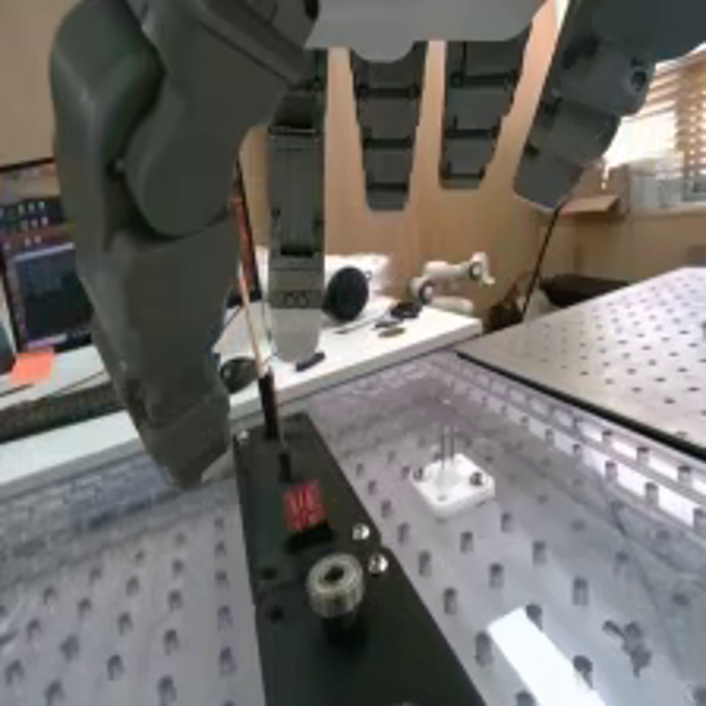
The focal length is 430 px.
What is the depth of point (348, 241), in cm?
256.5
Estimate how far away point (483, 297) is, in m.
3.067
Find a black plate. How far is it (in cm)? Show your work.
Position in the image: (297, 644)
Edges: (259, 632), (388, 553)
Span in pixels = √((388 - 259)² + (632 - 553)²) = 151 px
Physical span ≈ 6.5 cm
Depth = focal length · physical span / span in pixels = 430 · 6.5 / 151 = 18.5 cm
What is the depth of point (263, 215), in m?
2.630
